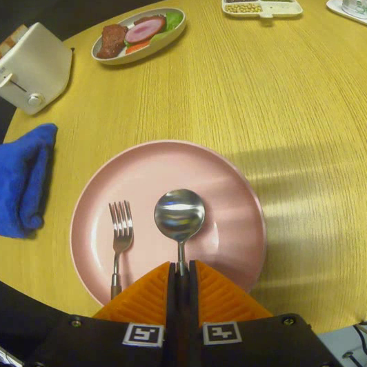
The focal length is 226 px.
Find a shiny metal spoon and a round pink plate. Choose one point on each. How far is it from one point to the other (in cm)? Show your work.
Shiny metal spoon: pixel (179, 216), depth ≈ 17.0 cm
Round pink plate: pixel (234, 195), depth ≈ 18.9 cm
Offset in the image plane ≈ 4.9 cm
Depth offset = 18.9 - 17.0 = 1.9 cm
Straight-line distance = √(offset in the image plane² + depth offset²) = √(4.9² + 1.9²) = 5.3 cm
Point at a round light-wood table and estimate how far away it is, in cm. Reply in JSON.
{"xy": [303, 99], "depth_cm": 21.8}
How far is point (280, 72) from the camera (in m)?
0.240
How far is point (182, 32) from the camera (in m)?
0.341
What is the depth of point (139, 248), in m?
0.205
